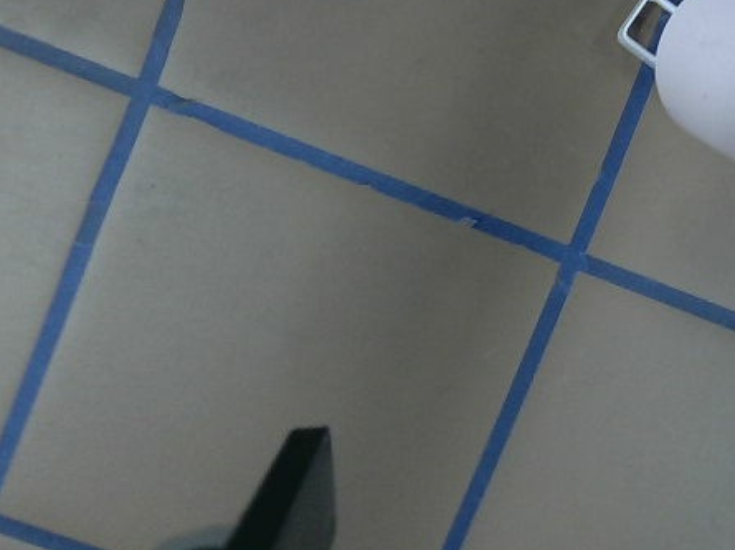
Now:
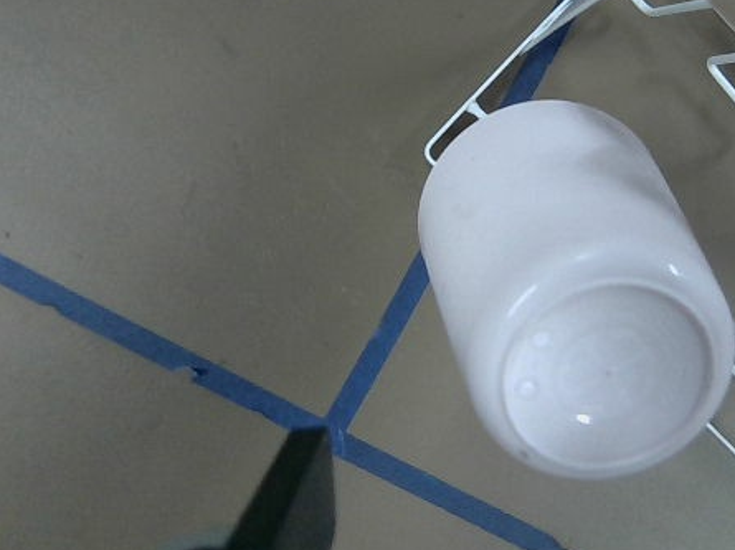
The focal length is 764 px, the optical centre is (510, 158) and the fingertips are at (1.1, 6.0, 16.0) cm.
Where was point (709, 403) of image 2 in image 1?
out of view
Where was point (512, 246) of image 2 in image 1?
out of view
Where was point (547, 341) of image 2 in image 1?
out of view
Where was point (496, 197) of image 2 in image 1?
out of view
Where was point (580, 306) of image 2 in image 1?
out of view
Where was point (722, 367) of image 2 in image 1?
out of view
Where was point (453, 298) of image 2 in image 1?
[722, 94]
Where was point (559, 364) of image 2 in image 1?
out of view
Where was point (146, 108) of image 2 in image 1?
[413, 30]
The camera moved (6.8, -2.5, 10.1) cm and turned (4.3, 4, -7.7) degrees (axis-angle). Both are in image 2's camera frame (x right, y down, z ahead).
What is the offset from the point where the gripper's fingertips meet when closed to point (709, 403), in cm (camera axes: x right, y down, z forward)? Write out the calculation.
Match in image 1: out of view, so can't triangulate
Estimated depth ≈ 16.2 cm
Right of the camera = (x − centre x) × depth / focal length = (709 − 510) × 16.2 / 764 = 4.2 cm
Down from the camera = (y − centre y) × depth / focal length = (403 − 158) × 16.2 / 764 = 5.2 cm
Offset = (right, down, depth) − fingertips = (4.2, 5.2, 16.2) − (1.1, 6.0, 16.0) = (3.1, -0.8, 0.2) cm
If I closed now, would that point be between the fingertips? maybe
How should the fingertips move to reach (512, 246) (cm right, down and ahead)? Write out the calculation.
Match in image 1: out of view, so can't triangulate
Estimated depth ≈ 16.2 cm
Right of the camera = (x − centre x) × depth / focal length = (512 − 510) × 16.2 / 764 = 0.0 cm
Down from the camera = (y − centre y) × depth / focal length = (246 − 158) × 16.2 / 764 = 1.9 cm
Offset = (right, down, depth) − fingertips = (0.0, 1.9, 16.2) − (1.1, 6.0, 16.0) = (-1.1, -4.1, 0.2) cm
If I closed now, would that point be between the fingertips? no
